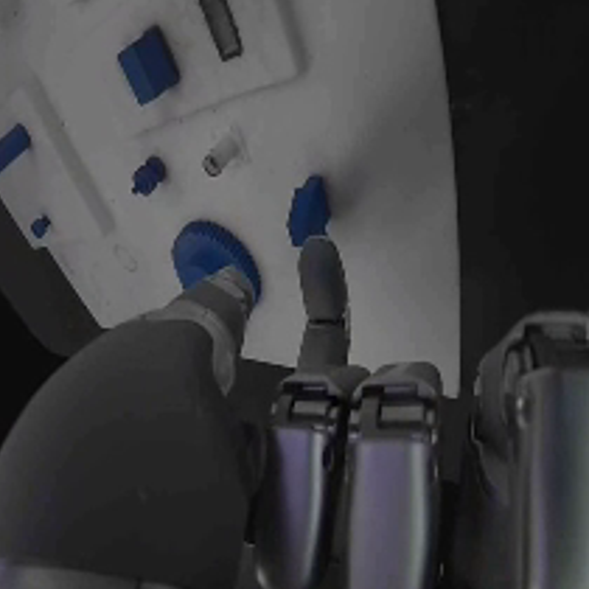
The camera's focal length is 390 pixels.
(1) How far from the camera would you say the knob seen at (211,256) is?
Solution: 21.7 cm.
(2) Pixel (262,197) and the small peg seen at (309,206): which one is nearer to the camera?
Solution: The small peg seen at (309,206).
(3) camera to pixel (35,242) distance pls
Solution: 31.4 cm.
